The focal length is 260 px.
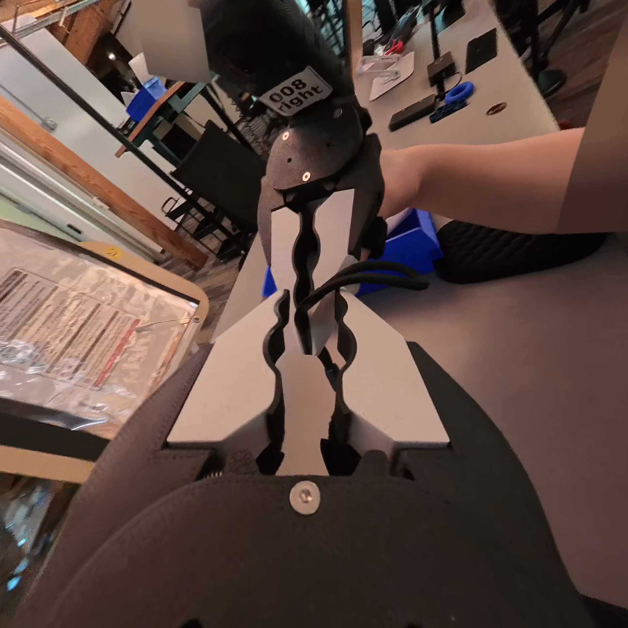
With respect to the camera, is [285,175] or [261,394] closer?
[261,394]

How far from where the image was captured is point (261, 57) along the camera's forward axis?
126 mm

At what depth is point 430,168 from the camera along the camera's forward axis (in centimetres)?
24.0

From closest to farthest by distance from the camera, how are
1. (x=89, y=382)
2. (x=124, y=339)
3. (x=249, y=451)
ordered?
(x=249, y=451) → (x=89, y=382) → (x=124, y=339)

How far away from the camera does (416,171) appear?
9.28 inches

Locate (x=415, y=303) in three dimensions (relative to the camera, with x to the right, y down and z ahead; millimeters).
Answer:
(155, -17, 405)

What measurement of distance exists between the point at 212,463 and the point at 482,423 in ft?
0.221

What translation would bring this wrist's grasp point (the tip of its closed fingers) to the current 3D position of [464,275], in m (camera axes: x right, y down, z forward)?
(0.210, -0.039, 0.213)

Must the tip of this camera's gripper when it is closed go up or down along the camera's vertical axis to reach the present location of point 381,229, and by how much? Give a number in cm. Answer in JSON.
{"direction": "up", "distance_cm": 4.3}

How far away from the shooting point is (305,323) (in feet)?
0.527

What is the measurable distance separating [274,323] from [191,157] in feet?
3.832

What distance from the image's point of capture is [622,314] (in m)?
0.262

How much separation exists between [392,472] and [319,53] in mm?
194

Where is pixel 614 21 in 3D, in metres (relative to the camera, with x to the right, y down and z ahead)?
(1.632, -1.589, 1.430)

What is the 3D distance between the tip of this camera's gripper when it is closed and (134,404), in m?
0.403

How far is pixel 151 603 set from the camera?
39 millimetres

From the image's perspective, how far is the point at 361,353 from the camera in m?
0.090

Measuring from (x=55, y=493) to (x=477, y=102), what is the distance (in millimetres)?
3365

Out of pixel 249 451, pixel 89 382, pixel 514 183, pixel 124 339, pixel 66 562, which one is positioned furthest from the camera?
pixel 124 339

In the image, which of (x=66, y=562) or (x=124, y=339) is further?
(x=124, y=339)

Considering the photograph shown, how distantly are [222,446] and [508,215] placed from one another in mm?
326

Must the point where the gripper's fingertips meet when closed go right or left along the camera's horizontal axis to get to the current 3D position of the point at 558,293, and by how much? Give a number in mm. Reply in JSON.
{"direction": "right", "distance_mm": 282}

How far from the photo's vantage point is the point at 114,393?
0.397 metres

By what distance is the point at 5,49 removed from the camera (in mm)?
3520

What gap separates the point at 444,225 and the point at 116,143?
5.939 meters

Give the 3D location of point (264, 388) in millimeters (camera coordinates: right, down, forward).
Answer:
(-14, 22, 77)

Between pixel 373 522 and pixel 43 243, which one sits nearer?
pixel 373 522
